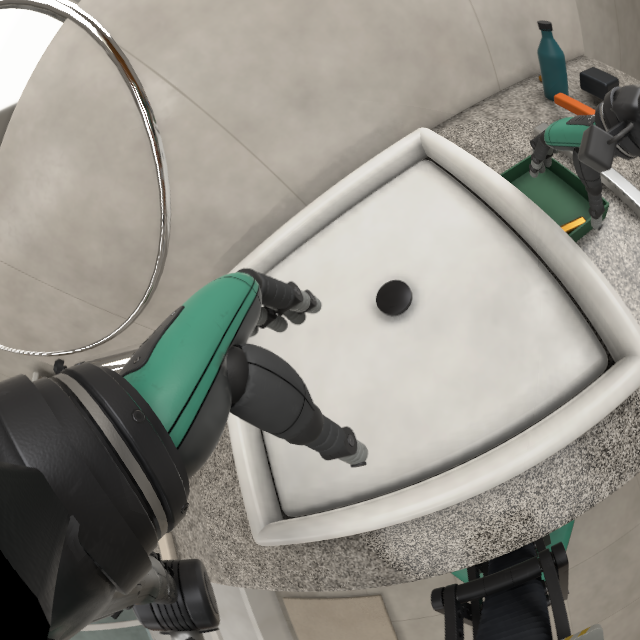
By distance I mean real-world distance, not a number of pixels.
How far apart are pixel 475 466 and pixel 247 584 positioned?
510mm

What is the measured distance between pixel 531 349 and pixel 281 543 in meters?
0.437

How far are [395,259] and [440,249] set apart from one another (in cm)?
7.6

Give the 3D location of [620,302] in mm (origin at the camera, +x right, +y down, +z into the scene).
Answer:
(340, -20, 186)

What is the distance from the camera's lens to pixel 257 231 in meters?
0.636

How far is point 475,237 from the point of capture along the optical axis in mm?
367

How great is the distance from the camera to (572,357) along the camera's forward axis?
24.0 centimetres

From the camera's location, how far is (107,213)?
45.4 cm

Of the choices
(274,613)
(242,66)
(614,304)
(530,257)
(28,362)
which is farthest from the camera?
(274,613)

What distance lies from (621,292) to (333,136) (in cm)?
57.9

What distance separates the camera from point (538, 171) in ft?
0.872

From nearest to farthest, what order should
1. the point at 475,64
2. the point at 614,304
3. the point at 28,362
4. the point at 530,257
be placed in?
1. the point at 614,304
2. the point at 530,257
3. the point at 475,64
4. the point at 28,362

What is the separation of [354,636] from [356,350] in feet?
5.433

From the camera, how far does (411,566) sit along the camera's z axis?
10.46 inches

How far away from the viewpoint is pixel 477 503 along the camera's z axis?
261 mm

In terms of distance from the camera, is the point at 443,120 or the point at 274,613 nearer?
the point at 443,120

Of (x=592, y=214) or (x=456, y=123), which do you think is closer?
(x=592, y=214)

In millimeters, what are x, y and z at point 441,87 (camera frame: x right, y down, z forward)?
(266, -509, 426)

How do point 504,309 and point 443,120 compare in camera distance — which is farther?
point 443,120

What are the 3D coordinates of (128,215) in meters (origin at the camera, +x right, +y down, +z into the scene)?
(-0.414, -0.226, 0.481)

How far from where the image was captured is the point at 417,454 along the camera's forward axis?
0.315m

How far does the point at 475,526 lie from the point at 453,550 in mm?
45

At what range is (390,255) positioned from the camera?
0.445 m
